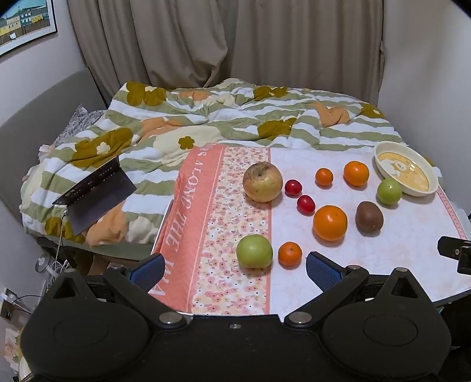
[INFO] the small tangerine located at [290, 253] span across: 0.036 meters.
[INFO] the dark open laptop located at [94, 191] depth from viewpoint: 0.755 meters.
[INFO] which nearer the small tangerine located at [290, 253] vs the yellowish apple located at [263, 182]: The small tangerine.
